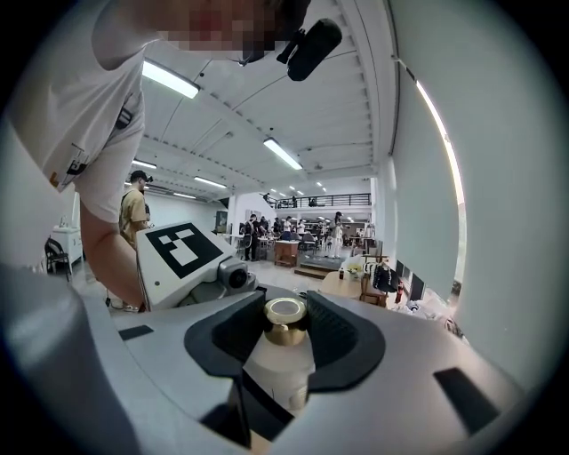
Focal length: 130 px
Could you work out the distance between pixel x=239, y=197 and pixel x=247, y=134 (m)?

3.28

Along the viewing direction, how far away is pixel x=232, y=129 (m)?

2.04

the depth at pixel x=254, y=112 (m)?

1.68

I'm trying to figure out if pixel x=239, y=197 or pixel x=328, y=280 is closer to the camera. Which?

pixel x=328, y=280

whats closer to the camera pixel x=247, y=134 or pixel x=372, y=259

pixel x=372, y=259

